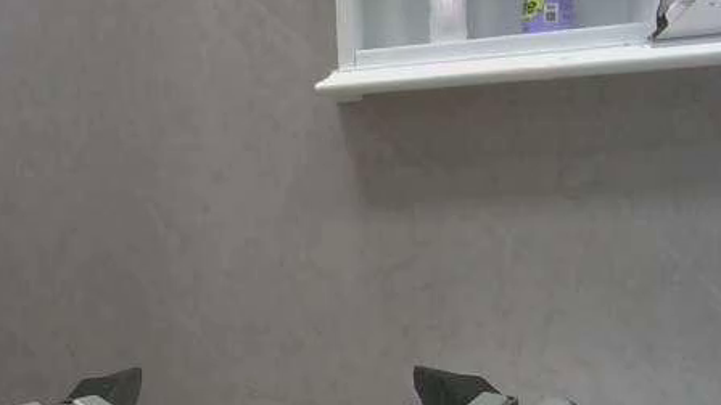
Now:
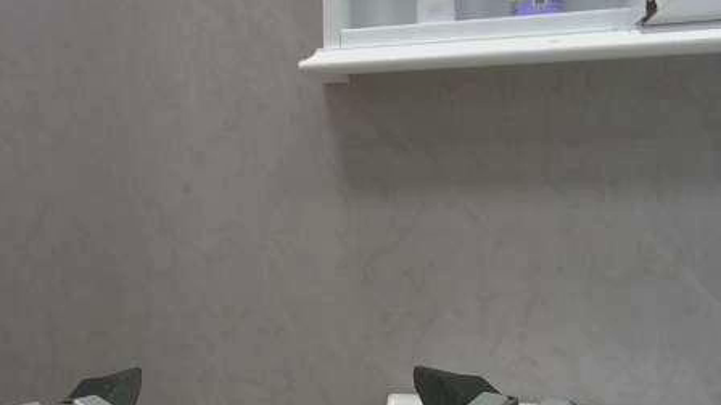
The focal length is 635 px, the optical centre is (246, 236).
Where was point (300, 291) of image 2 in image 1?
[320, 307]
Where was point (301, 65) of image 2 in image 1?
[318, 86]
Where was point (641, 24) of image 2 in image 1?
[652, 39]
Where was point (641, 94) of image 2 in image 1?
[654, 105]
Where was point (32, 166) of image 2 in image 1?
[55, 189]
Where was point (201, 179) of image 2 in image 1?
[221, 198]
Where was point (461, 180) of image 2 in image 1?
[477, 194]
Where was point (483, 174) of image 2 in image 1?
[499, 188]
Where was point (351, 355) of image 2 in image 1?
[372, 369]
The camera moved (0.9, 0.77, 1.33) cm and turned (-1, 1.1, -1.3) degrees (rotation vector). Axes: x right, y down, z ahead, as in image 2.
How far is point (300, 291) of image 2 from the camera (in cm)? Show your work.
In image 1: (320, 307)
Lens distortion: small
Without the rotation = (320, 307) rotated by (1, -1.1, 1.3) degrees = (306, 297)
Parallax in x = 306 - 300 = 6 px, too small to triangulate
Depth by eye ≈ 77.1 cm
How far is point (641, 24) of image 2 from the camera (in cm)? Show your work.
In image 1: (652, 39)
Lens distortion: small
Without the rotation = (652, 39) rotated by (1, -1.1, 1.3) degrees = (642, 38)
Parallax in y = 38 - 24 = 14 px
Pixels from centre = 38 - 236 = -198 px
Depth = (focal length · move down - pixels from centre · move ahead) / parallax = (635 · 0.77 - (-198) · 1.33) / 14 = (488.95 - (-263.34)) / 14 = 752.29 / 14 = 53.7 cm
